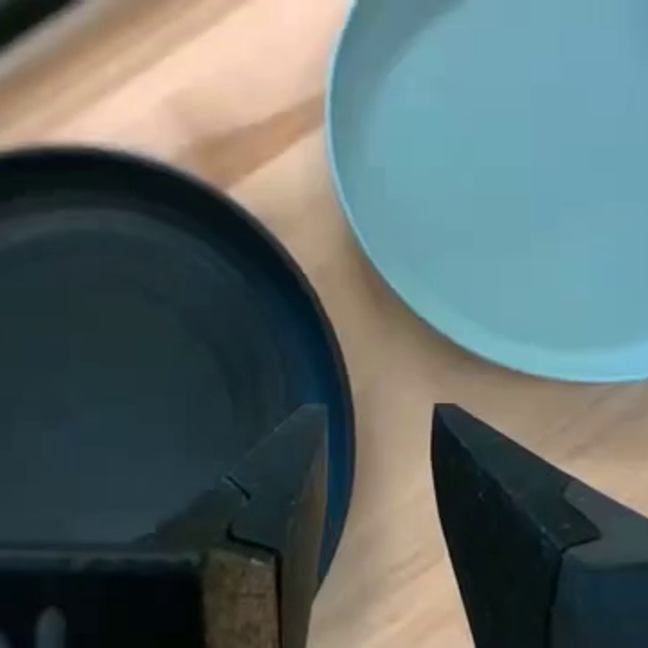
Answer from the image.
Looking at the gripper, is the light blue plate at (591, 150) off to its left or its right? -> right
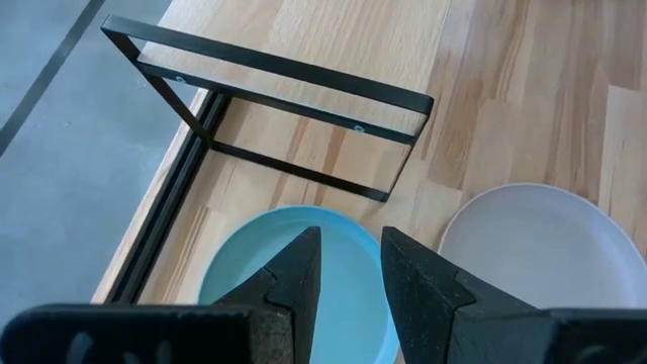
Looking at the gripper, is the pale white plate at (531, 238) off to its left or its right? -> right
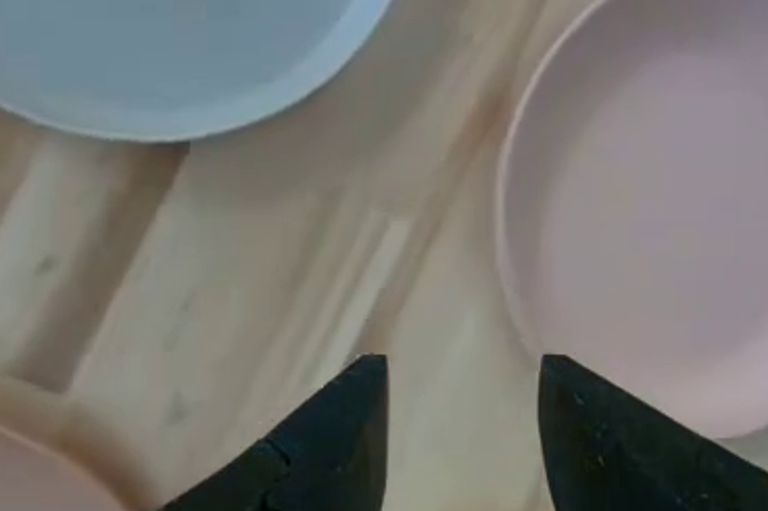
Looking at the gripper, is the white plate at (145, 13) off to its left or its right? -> left
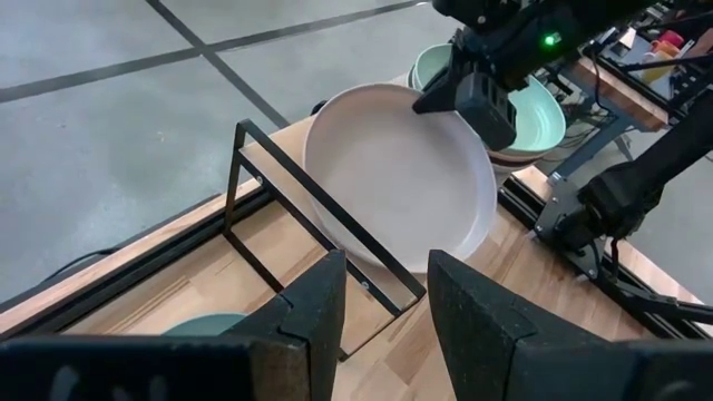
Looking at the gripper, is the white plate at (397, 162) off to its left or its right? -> right
